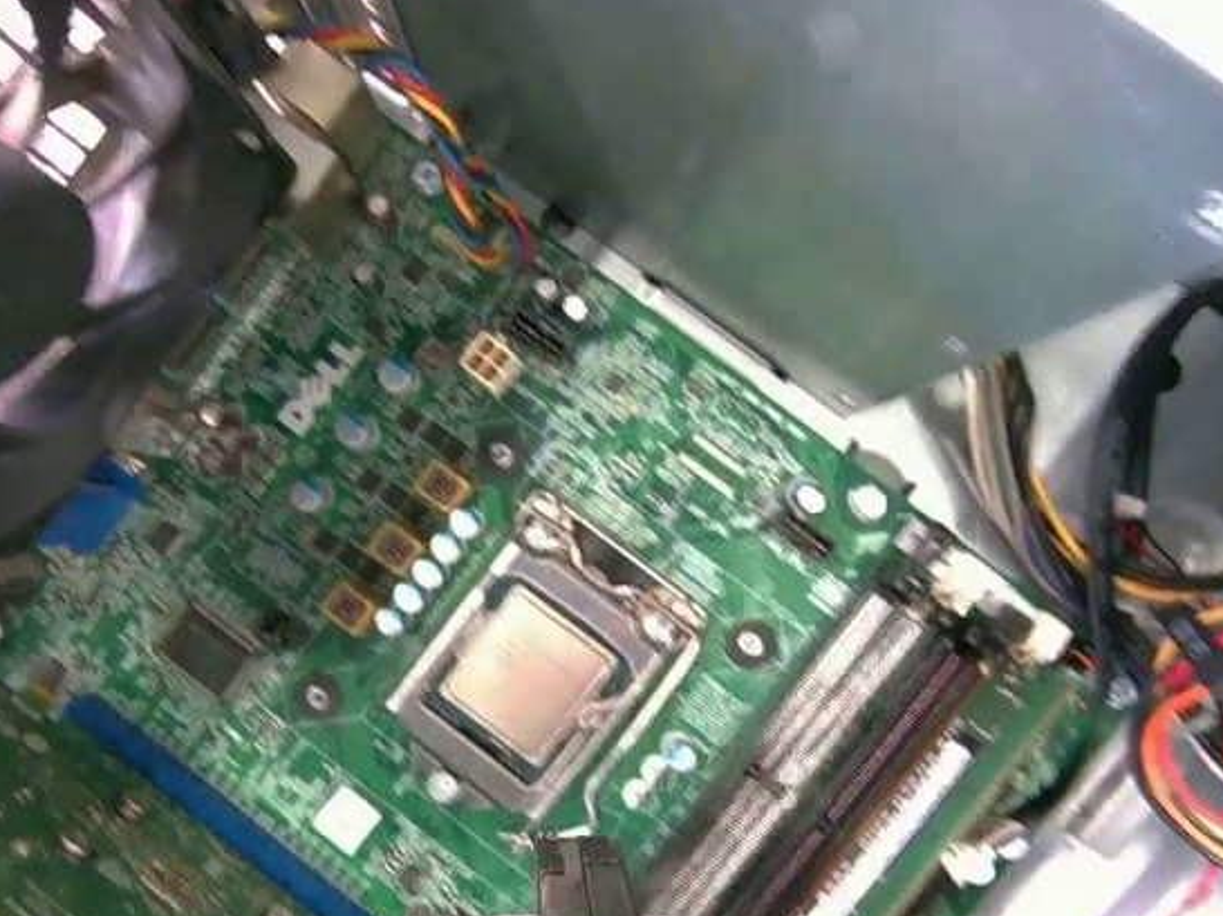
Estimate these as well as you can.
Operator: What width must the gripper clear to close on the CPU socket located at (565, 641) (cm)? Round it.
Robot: Looks like 5 centimeters.
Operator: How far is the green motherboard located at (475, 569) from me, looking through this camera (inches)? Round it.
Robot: Its depth is about 8 inches.
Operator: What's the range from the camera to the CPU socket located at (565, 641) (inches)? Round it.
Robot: Roughly 8 inches.
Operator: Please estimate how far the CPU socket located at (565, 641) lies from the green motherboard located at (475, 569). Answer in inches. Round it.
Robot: I get 1 inch.
